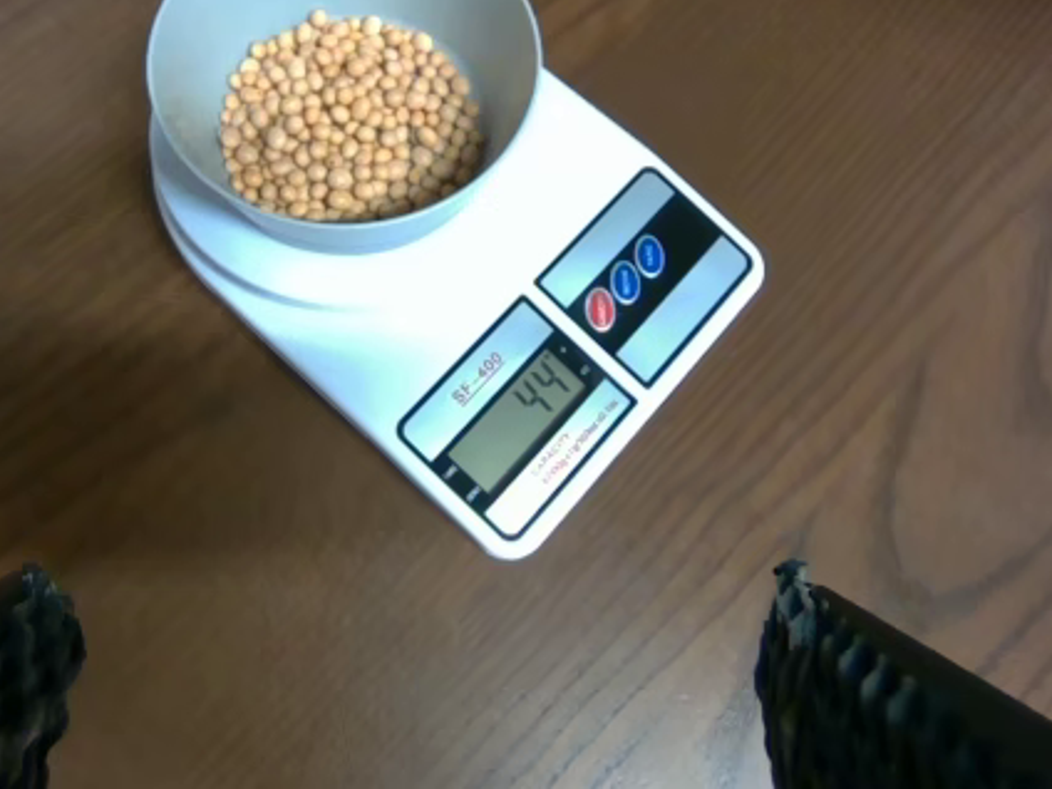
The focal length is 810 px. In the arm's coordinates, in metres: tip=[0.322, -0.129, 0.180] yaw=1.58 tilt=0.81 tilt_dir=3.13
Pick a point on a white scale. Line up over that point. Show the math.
White scale: pixel (499, 341)
Where the gripper would land: (412, 639)
Offset right in the image ≈ 0.030 m
Offset up in the image ≈ 0.099 m
Image right, in the arm's axes = (cos(yaw), sin(yaw)) = (cos(1.58), sin(1.58)) = (-0.009, 1.000)
Image up, in the arm's axes = (-sin(yaw), cos(yaw)) = (-1.000, -0.009)
Move = offset right * image right + offset up * image up = 0.030 * (-0.009, 1.000) + 0.099 * (-1.000, -0.009) = (-0.099, 0.029) m
New position = tip + move = (0.322, -0.129) + (-0.099, 0.029) = (0.223, -0.100) m
Distance to move = sqrt((-0.099)^2 + 0.029^2) = 0.103 m
Lined up before the move (within 0.02 m)? 0.103 >= 0.02, so no
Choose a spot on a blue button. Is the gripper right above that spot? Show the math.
Blue button: pixel (648, 246)
Where the gripper would land: (412, 639)
Offset right in the image ≈ 0.086 m
Offset up in the image ≈ 0.137 m
Image right, in the arm's axes = (cos(yaw), sin(yaw)) = (cos(1.58), sin(1.58)) = (-0.009, 1.000)
Image up, in the arm's axes = (-sin(yaw), cos(yaw)) = (-1.000, -0.009)
Move = offset right * image right + offset up * image up = 0.086 * (-0.009, 1.000) + 0.137 * (-1.000, -0.009) = (-0.138, 0.085) m
New position = tip + move = (0.322, -0.129) + (-0.138, 0.085) = (0.184, -0.044) m
Distance to move = sqrt((-0.138)^2 + 0.085^2) = 0.162 m
Lined up (within 0.02 m)? 0.162 >= 0.02, so no
